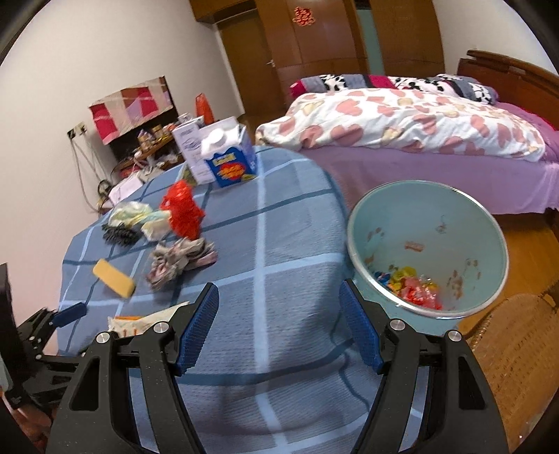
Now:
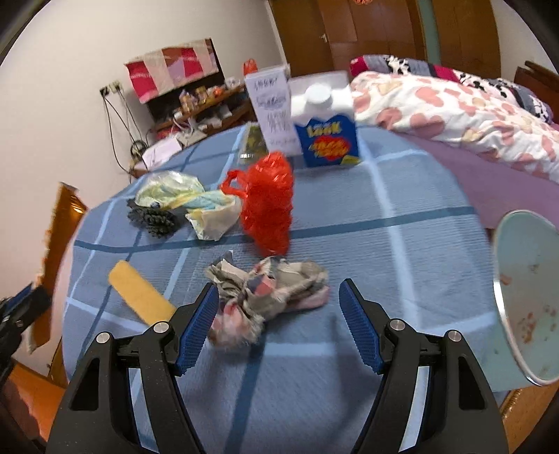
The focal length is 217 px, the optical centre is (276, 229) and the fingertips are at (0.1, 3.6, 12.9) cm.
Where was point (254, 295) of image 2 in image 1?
[169, 256]
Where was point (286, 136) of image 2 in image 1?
[205, 167]
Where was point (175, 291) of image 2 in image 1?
[135, 274]
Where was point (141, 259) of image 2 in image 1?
[115, 262]
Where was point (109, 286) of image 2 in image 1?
[93, 283]
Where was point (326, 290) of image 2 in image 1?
[212, 253]
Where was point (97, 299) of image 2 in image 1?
[84, 294]
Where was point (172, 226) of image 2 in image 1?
[133, 237]
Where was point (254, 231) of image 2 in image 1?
[177, 228]
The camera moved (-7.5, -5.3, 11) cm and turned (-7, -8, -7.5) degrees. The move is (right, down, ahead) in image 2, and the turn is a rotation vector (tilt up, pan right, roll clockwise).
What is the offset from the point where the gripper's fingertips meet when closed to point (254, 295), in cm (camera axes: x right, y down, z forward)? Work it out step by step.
Same point in image 1: (169, 256)
Lens distortion: small
Corrected for the turn = (169, 256) rotated by (7, 8, 7.5) degrees = (204, 217)
Parallax in y = 217 - 295 = -78 px
Pixels from centre = 217 - 229 = -12 px
Depth = (focal length * move down - pixels from centre * move ahead) / parallax = (217 * (-5.3) - (-12) * 11) / (-78) = (-1150.1 - (-132)) / (-78) = -1018.1 / (-78) = 13.1 cm
Right of the camera ~ -1.4 cm
Down from the camera ~ 4.2 cm
From the fingertips = (right, down, depth) - fingertips = (-1.4, 4.2, 13.1) - (0.1, 3.6, 12.9) = (-1.5, 0.6, 0.2) cm
Between the fingers? yes
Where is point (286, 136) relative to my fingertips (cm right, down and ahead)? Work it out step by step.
Same point in image 1: (205, 167)
Lens distortion: too large to triangulate
Estimated depth ~ 27.5 cm
Right of the camera ~ 1.3 cm
Down from the camera ~ -12.7 cm
From the fingertips = (right, down, depth) - fingertips = (1.3, -12.7, 27.5) - (0.1, 3.6, 12.9) = (1.2, -16.3, 14.6) cm
Between the fingers? no
